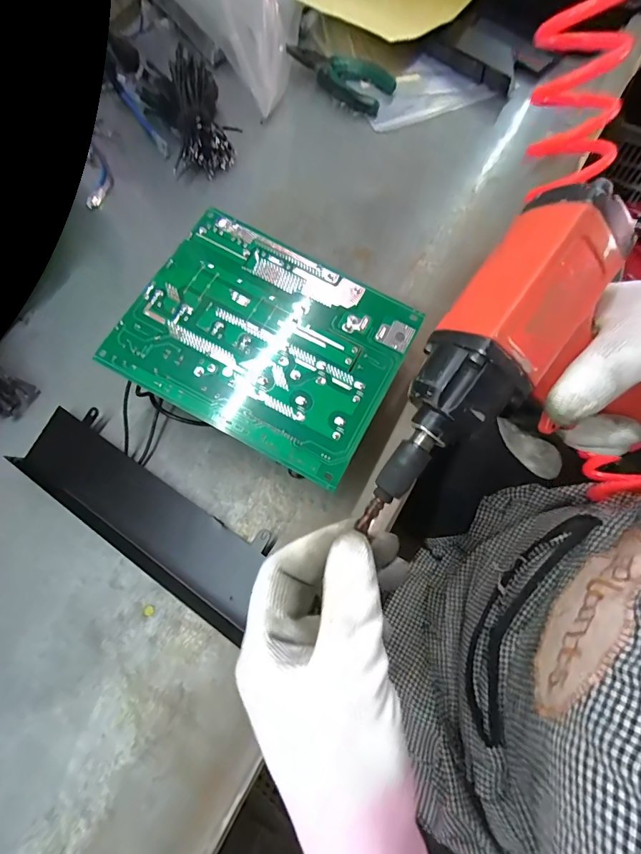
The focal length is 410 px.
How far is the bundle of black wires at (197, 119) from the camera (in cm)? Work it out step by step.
Opposite edges: (169, 61), (226, 171)
Physical span across the line of sight ≈ 13.7 cm
Apparent span = √((226 - 169)² + (171 - 61)²) = 124 px
Distance = focal length · physical span / apparent span = 410 · 13.7 / 124 = 45.3 cm
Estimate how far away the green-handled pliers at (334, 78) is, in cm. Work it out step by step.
Opposite edges: (287, 46), (379, 106)
Physical span across the line of sight ≈ 12.9 cm
Apparent span = √((379 - 287)² + (106 - 46)²) = 110 px
Distance = focal length · physical span / apparent span = 410 · 12.9 / 110 = 48.1 cm
